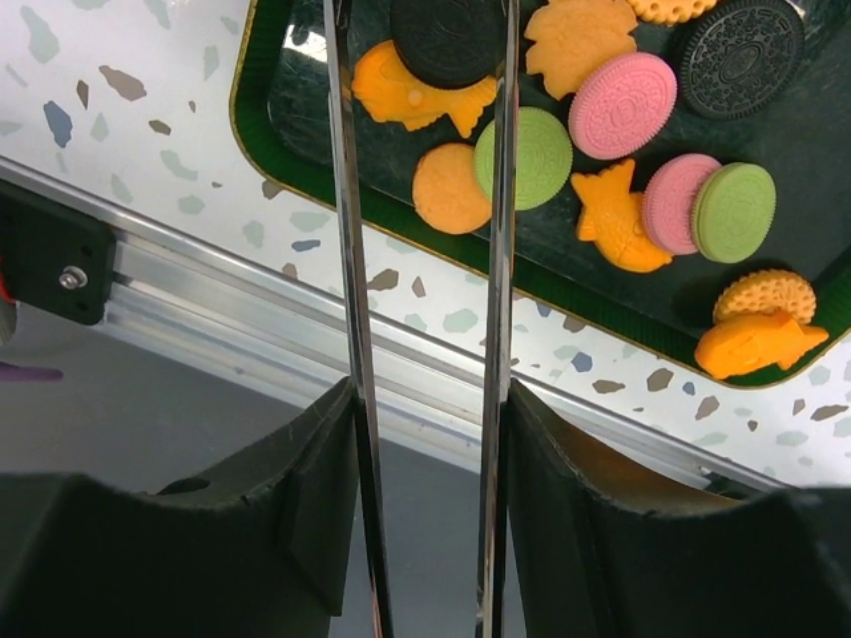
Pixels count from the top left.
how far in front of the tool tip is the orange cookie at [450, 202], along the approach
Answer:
12.2 centimetres.
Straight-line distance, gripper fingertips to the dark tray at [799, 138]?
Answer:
20.8 centimetres.
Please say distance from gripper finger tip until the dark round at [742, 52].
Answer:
18.1 centimetres.
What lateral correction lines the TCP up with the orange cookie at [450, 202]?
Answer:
Right by 0.8 centimetres.
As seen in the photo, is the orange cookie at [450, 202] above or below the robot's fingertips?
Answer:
Above.
